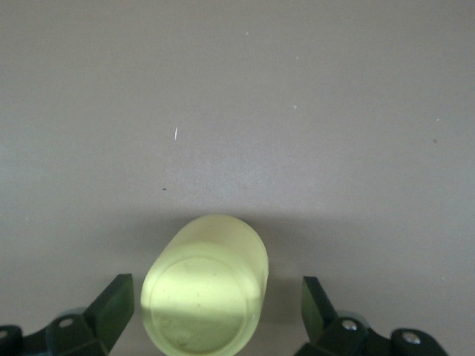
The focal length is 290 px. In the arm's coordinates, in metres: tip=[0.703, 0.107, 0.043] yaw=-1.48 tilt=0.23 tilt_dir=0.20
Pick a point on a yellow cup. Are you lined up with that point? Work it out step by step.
Yellow cup: pixel (203, 289)
Spot straight below the gripper: (220, 283)
Error right in the picture ≈ -0.004 m
Error up in the picture ≈ 0.007 m (measured in the arm's xy plane; from this camera angle, the point appears below the landing spot)
Picture right, in the arm's axes = (cos(yaw), sin(yaw)) = (cos(-1.48), sin(-1.48)) = (0.091, -0.996)
Picture up, in the arm's axes = (-sin(yaw), cos(yaw)) = (0.996, 0.091)
Move = error right × picture right + error up × picture up = -0.004 × (0.091, -0.996) + 0.007 × (0.996, 0.091) = (0.007, 0.005) m
Goal = tip + move = (0.703, 0.107) + (0.007, 0.005) = (0.710, 0.112) m
Distance to move = √(0.007² + 0.005²) = 0.009 m
Lined up (within 0.02 m)? 0.009 < 0.02, so yes
